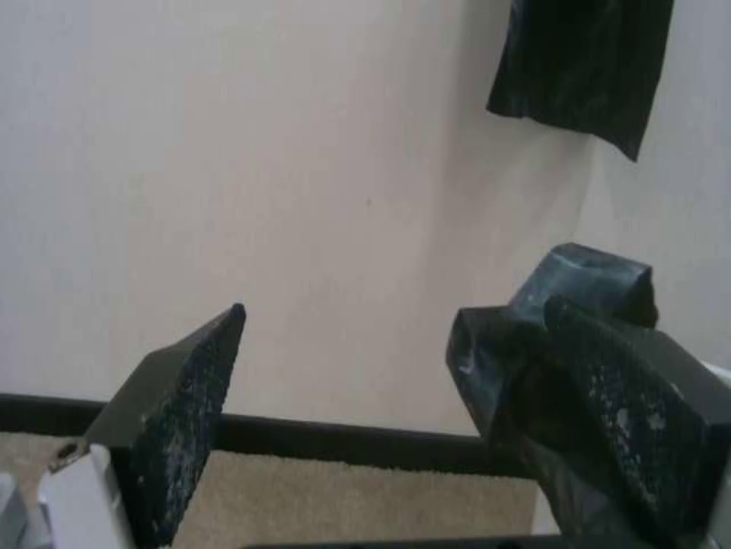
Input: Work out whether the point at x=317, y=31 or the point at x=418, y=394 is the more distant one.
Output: point at x=418, y=394
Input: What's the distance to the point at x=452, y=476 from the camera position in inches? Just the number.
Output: 23.7
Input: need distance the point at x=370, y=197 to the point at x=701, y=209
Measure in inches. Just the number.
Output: 16.0
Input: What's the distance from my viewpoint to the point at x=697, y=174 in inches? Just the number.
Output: 17.0
